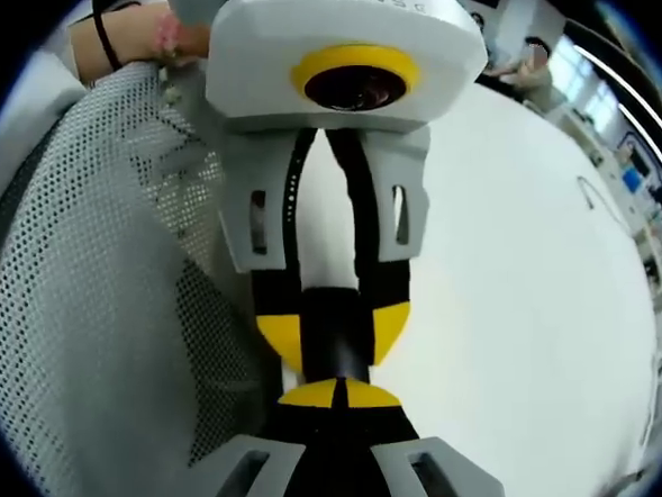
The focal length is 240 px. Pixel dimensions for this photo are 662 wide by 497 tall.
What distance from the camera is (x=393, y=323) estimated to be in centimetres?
12.2

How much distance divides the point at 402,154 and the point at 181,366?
0.180 meters

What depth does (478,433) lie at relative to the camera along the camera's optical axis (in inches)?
4.35

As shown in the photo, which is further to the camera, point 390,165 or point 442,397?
point 442,397

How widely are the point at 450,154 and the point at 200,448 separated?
38.0 centimetres

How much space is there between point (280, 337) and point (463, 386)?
0.134m

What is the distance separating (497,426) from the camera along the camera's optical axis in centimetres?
11.1

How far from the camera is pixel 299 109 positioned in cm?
6.3

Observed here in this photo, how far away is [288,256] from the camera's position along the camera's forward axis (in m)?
0.106

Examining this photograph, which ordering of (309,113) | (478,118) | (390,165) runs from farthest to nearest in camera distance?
1. (478,118)
2. (390,165)
3. (309,113)

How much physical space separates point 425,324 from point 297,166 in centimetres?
13.3

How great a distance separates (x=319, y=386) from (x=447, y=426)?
0.354 ft

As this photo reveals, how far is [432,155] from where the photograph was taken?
251 millimetres

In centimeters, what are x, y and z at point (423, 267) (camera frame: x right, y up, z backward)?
(7.2, -1.4, -17.7)

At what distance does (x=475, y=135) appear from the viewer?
30.2 centimetres

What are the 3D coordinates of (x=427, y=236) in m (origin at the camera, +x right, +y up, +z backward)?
(0.082, 0.011, -0.191)

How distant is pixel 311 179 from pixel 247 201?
130 mm

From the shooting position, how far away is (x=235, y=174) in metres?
0.088

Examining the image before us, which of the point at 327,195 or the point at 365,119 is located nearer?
the point at 365,119

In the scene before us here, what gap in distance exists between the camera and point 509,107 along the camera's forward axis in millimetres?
460

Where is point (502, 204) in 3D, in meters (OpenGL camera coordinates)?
(0.203, 0.057, -0.225)

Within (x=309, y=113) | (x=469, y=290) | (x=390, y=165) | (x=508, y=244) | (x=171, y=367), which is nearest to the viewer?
(x=309, y=113)

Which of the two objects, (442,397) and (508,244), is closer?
(442,397)
